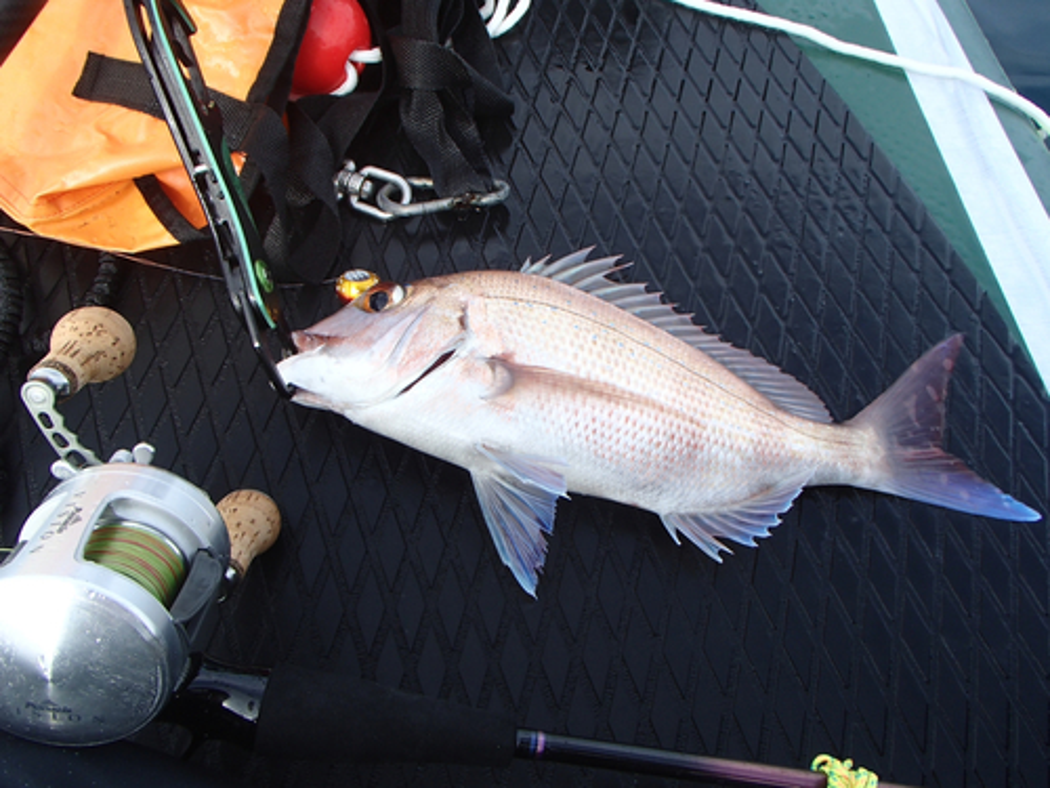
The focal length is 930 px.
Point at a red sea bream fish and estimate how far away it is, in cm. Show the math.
Location: (614, 408)
Endpoints: (280, 364), (1036, 515)
Span in pixels = sqrt((1036 - 280)^2 + (515 - 364)^2) = 771 px
Real span: about 30.5 cm
Depth = focal length * real span / span in pixels = 930 * 30.5 / 771 = 36.8 cm
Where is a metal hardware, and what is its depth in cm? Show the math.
Location: (404, 194)
Endpoints: (337, 188), (502, 200)
Span in pixels = sqrt((502 - 337)^2 + (200 - 188)^2) = 165 px
Real span: about 7.7 cm
Depth = focal length * real span / span in pixels = 930 * 7.7 / 165 = 43.4 cm
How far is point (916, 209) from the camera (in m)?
0.46
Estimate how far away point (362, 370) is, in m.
0.36
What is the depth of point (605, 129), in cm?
46.8
